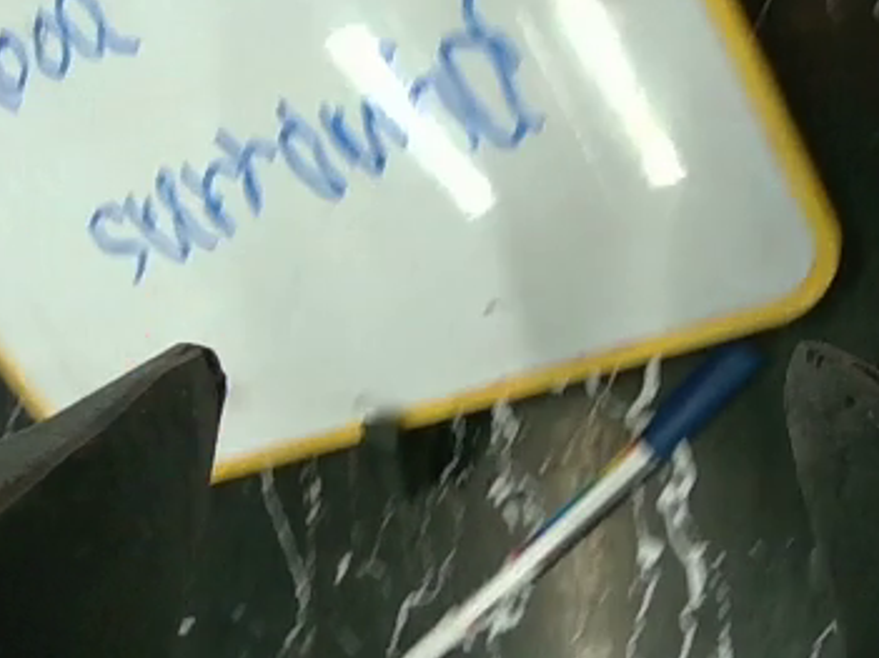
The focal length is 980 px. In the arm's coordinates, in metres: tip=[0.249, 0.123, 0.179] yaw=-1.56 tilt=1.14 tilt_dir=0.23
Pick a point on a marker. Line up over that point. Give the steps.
Marker: pixel (732, 369)
Where the gripper would land: (756, 418)
Gap right in the image ≈ -0.005 m
Gap up in the image ≈ 0.014 m
Image right, in the arm's axes = (cos(yaw), sin(yaw)) = (cos(-1.56), sin(-1.56)) = (0.011, -1.000)
Image up, in the arm's axes = (-sin(yaw), cos(yaw)) = (1.000, 0.011)
Move = gap right × image right + gap up × image up = -0.005 × (0.011, -1.000) + 0.014 × (1.000, 0.011) = (0.014, 0.005) m
Target = tip + move = (0.249, 0.123) + (0.014, 0.005) = (0.263, 0.128) m
Distance to move = √(0.014² + 0.005²) = 0.015 m
Lined up to begin with (within 0.02 m)? 0.015 < 0.02, so yes
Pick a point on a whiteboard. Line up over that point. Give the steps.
Whiteboard: pixel (301, 36)
Where the gripper would land: (756, 418)
Gap right in the image ≈ -0.089 m
Gap up in the image ≈ 0.099 m
Image right, in the arm's axes = (cos(yaw), sin(yaw)) = (cos(-1.56), sin(-1.56)) = (0.011, -1.000)
Image up, in the arm's axes = (-sin(yaw), cos(yaw)) = (1.000, 0.011)
Move = gap right × image right + gap up × image up = -0.089 × (0.011, -1.000) + 0.099 × (1.000, 0.011) = (0.098, 0.090) m
Target = tip + move = (0.249, 0.123) + (0.098, 0.090) = (0.347, 0.213) m
Distance to move = √(0.098² + 0.090²) = 0.133 m
Lined up to begin with (within 0.02 m)? 0.133 ≥ 0.02, so no
